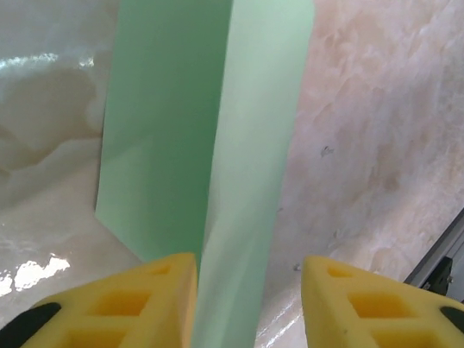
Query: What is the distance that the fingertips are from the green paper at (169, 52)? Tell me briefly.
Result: The gap from the gripper tips to the green paper at (169, 52) is around 79 millimetres.
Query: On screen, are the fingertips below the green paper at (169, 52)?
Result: Yes.
